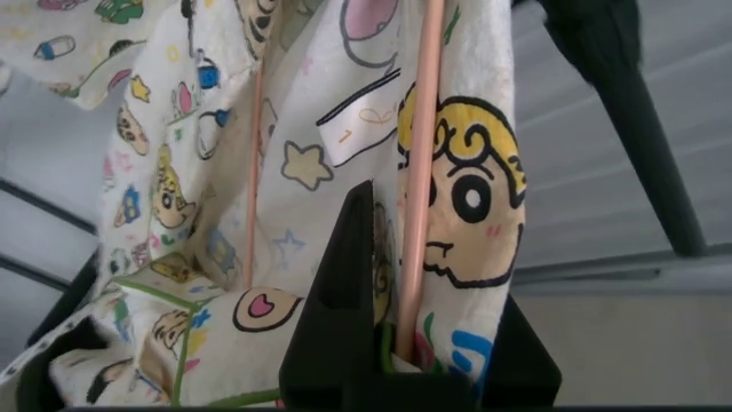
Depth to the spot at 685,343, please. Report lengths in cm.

89.8

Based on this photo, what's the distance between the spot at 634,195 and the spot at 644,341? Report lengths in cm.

39.4

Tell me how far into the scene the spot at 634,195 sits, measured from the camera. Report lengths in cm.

102.0

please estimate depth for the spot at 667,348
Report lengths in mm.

913

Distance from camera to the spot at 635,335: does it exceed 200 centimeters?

no

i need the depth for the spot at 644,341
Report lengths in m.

0.951

